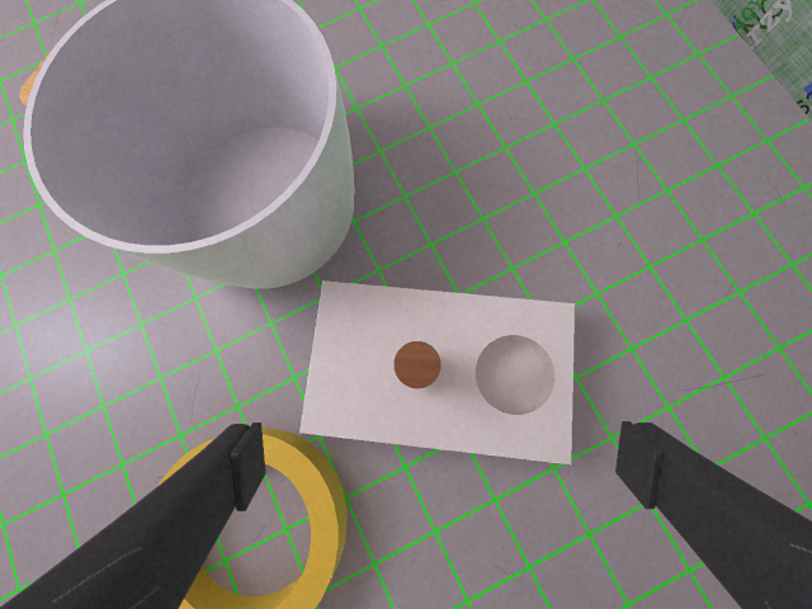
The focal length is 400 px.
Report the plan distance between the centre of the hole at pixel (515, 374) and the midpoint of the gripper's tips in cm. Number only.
4.9
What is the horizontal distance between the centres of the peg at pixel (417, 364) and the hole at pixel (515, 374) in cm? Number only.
5.2
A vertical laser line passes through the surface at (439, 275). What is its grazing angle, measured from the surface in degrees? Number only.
90
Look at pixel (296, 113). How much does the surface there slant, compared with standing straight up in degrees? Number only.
9
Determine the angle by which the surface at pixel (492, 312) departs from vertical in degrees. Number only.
90
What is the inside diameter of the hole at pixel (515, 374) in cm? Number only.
4.2
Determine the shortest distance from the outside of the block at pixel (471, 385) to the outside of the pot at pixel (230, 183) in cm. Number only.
1.3
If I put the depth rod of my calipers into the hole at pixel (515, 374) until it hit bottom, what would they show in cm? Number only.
1.7
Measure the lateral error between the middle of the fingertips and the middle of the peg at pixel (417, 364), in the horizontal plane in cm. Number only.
2.6
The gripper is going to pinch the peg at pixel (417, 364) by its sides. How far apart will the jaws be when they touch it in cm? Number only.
2.0
